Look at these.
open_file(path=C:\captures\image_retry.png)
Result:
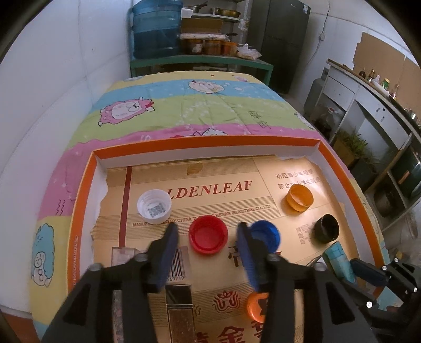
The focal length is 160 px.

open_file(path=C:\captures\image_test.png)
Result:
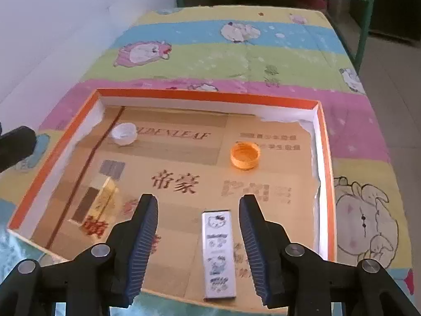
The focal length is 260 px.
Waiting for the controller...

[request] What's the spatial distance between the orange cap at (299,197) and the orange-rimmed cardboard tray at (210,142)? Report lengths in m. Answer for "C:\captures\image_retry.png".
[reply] 0.113
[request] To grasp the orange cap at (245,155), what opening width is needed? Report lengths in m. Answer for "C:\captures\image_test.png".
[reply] 0.032
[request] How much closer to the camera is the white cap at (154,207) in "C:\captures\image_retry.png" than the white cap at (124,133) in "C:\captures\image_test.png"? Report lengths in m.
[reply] 0.165
